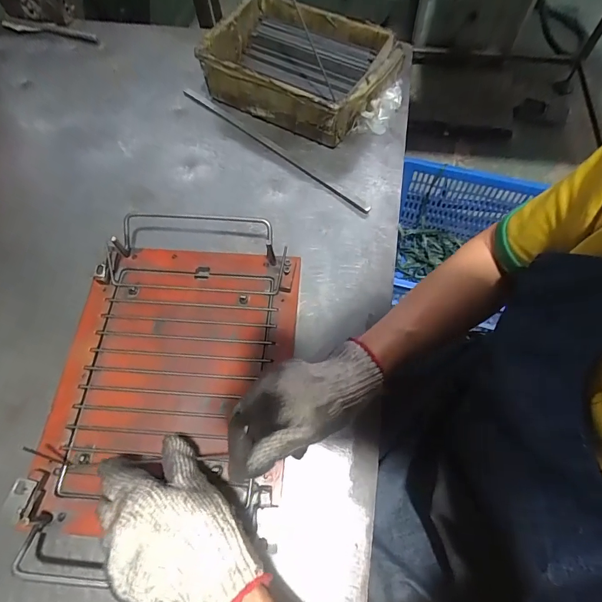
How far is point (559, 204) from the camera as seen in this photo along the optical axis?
0.30 meters

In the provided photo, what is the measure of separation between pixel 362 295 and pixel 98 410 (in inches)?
12.40

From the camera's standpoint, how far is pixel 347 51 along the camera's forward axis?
58.4 centimetres

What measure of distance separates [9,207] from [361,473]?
0.60 metres

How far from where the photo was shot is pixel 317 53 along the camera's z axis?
58.4cm

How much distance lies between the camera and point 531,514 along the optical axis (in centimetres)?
26.1

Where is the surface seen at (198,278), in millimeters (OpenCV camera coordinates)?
(-124, -28, 472)

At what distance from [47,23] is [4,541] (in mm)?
858

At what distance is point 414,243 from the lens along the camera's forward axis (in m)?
1.27

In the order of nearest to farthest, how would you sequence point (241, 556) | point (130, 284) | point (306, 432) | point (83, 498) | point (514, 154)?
point (241, 556), point (306, 432), point (83, 498), point (130, 284), point (514, 154)

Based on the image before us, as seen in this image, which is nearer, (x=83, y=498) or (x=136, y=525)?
(x=136, y=525)

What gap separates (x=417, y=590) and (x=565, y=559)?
23.7 cm

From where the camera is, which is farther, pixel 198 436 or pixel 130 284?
pixel 130 284

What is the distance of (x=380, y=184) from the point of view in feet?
1.76

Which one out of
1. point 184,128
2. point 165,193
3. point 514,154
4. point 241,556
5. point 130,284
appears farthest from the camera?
point 514,154

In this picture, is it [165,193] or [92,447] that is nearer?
[92,447]

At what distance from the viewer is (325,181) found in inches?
21.18

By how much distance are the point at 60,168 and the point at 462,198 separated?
1004 mm

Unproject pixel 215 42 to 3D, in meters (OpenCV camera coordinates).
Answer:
(-0.125, -0.379, 0.567)

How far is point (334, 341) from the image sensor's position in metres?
0.45

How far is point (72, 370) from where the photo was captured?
42.7cm

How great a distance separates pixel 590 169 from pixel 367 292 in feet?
0.81

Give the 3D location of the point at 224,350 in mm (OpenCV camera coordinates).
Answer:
(-84, 54, 429)
